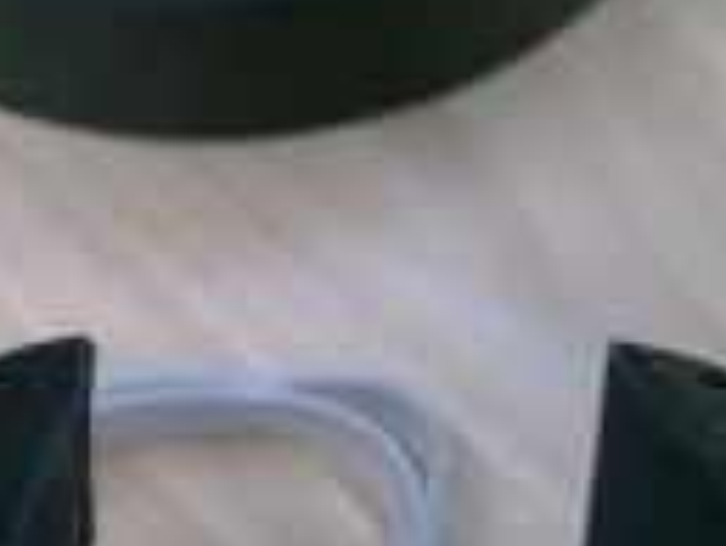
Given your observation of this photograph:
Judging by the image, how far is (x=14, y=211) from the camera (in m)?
0.156

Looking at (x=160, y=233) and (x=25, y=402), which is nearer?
(x=25, y=402)

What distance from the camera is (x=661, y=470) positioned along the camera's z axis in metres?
0.090

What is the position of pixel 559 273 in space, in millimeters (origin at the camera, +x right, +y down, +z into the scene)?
(24, 0, 158)

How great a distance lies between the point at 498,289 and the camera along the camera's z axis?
0.156 metres

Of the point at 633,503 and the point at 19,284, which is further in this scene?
the point at 19,284

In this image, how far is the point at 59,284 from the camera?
152 mm

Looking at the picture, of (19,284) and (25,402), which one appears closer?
(25,402)

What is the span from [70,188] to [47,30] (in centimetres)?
2.3

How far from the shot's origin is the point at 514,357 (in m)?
0.152

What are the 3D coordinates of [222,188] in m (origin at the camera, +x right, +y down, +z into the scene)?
(-0.019, -0.011, 0.160)

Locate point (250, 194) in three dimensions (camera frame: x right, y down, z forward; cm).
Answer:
(-1.5, -1.0, 16.0)

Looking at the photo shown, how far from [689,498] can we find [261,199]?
0.086m

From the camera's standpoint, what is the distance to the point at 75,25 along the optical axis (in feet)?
0.461

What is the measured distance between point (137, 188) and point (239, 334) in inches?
0.98

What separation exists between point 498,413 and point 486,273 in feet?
0.062

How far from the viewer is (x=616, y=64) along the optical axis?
0.172 meters

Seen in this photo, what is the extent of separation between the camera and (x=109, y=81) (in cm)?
15.1

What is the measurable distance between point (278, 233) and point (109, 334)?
0.025 m

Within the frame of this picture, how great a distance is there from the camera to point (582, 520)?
143 mm
